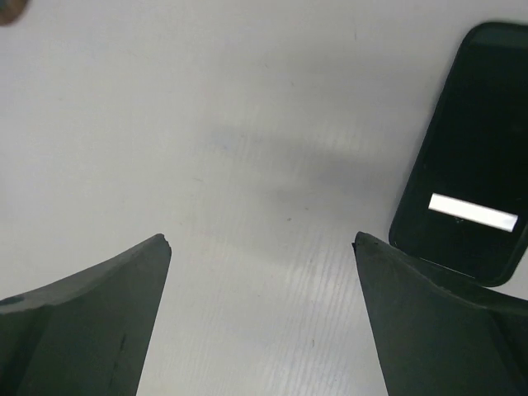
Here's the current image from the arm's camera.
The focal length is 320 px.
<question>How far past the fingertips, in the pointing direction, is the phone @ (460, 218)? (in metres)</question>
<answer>Something like 0.040 m.</answer>
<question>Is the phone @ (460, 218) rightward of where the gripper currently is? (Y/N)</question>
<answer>Y.</answer>
